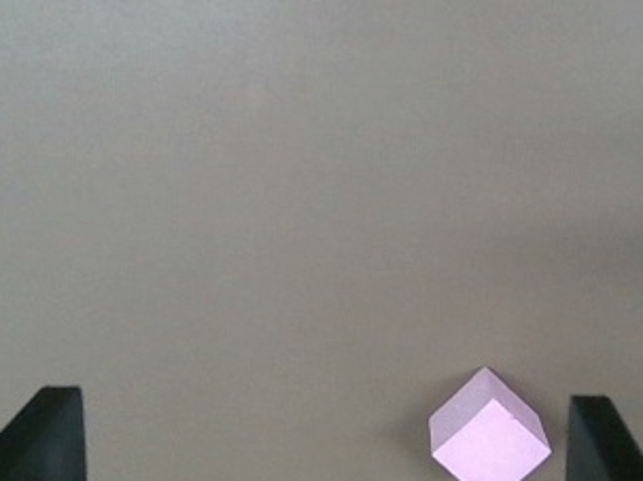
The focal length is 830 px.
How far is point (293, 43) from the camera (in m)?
0.625
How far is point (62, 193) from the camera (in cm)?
64.5
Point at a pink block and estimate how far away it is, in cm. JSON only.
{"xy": [487, 435], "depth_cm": 59.5}
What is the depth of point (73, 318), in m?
0.656
